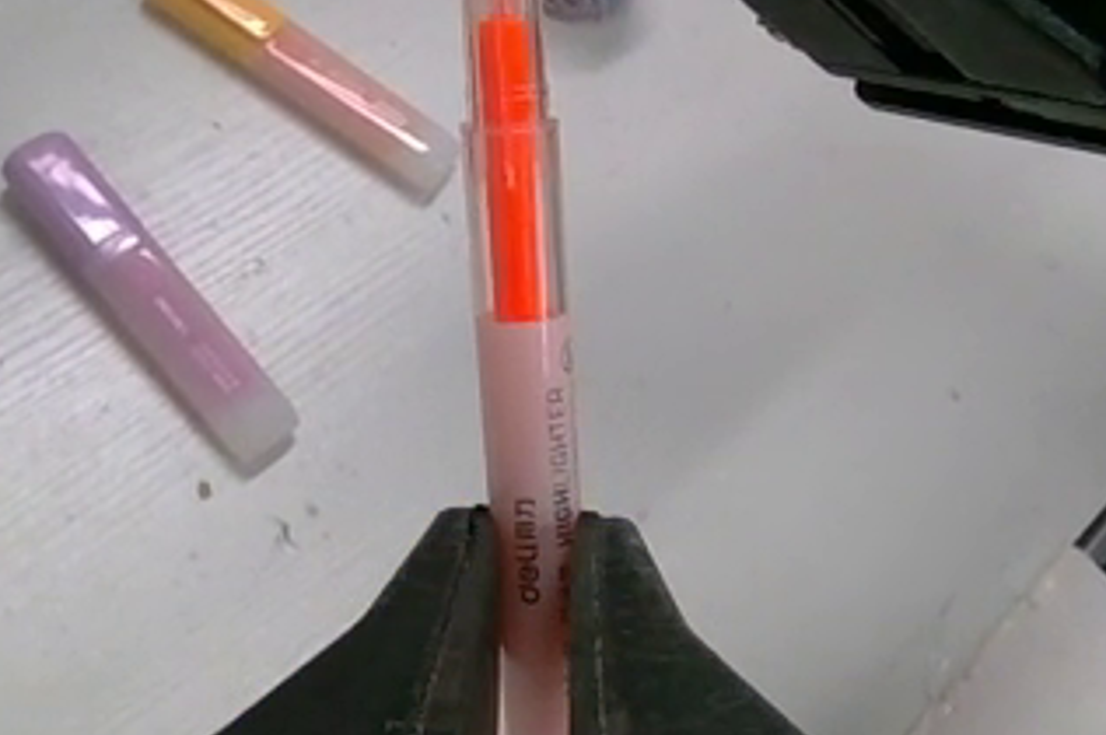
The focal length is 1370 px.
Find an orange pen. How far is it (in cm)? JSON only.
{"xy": [526, 362], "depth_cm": 13.5}
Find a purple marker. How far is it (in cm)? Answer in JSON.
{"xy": [57, 187], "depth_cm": 41.0}
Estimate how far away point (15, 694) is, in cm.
36.9
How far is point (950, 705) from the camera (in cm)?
48.1
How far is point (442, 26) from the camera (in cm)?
50.5
